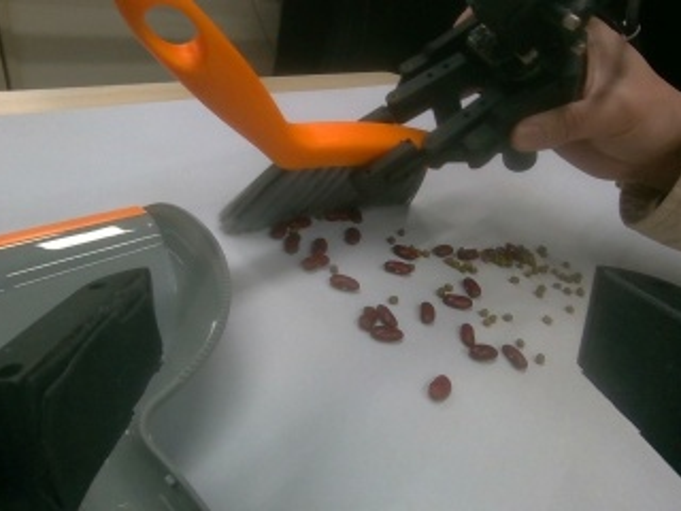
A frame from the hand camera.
The estimated distance from the surface at (362, 467) to the surface at (439, 401) is 5.0 centimeters.
Along the camera's viewing axis, the surface at (516, 463) is 18.7 centimeters out.
The range from the camera to the surface at (439, 401) is 20.2 centimeters.
Straight-line distance, the surface at (103, 50) to the surface at (35, 52): 17.9 centimeters.
